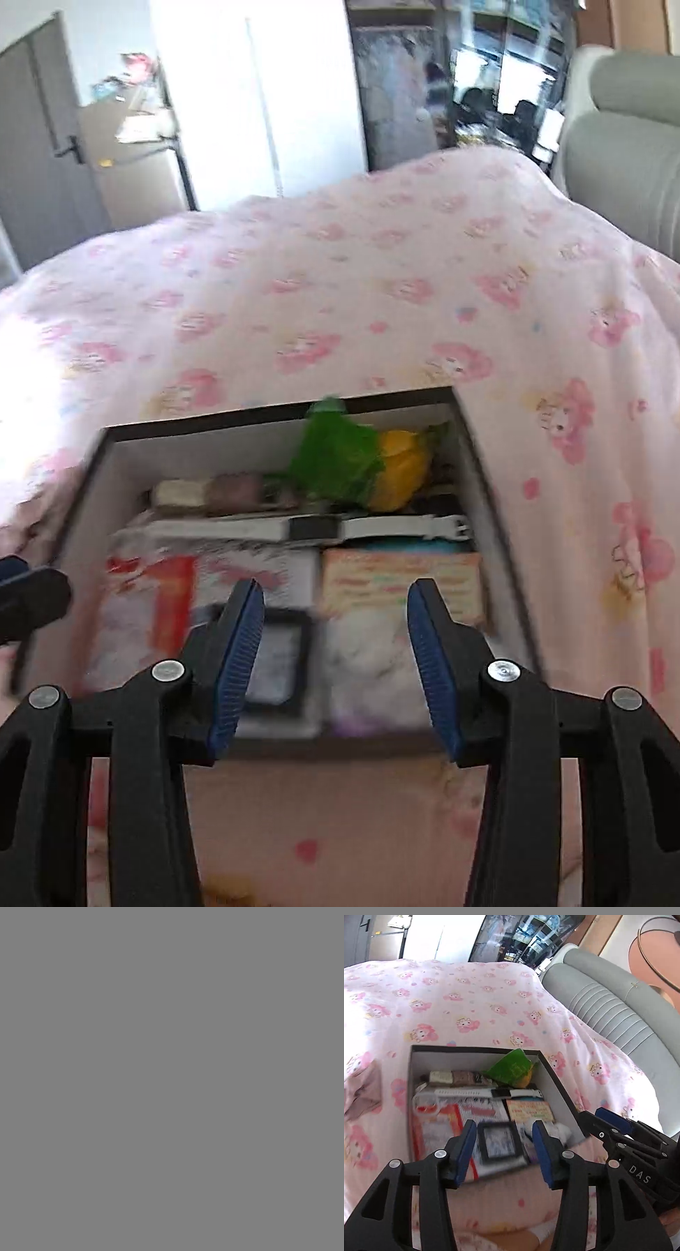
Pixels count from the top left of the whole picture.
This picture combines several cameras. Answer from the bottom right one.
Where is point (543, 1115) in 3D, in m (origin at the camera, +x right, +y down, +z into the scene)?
(0.070, 0.070, 0.339)

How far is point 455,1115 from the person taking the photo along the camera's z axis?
261 mm

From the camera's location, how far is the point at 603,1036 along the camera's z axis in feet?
2.43

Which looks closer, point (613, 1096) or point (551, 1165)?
point (551, 1165)

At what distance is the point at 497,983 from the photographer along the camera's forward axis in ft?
2.47

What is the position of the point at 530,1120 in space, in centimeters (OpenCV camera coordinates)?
(3.8, 7.6, 31.5)

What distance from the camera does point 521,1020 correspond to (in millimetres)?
594

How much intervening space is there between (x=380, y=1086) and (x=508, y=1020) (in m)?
0.49

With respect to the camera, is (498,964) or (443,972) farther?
(498,964)

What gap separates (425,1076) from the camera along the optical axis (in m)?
0.28

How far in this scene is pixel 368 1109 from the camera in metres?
0.21

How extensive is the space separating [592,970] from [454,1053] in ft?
3.78

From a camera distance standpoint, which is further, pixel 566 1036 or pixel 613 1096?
pixel 566 1036

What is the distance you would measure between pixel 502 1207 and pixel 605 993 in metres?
1.11

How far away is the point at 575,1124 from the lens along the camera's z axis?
11.57 inches

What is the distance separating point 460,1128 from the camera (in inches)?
9.83

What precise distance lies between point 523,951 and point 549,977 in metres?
0.84

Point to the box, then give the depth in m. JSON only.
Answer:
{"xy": [558, 1080], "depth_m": 0.337}
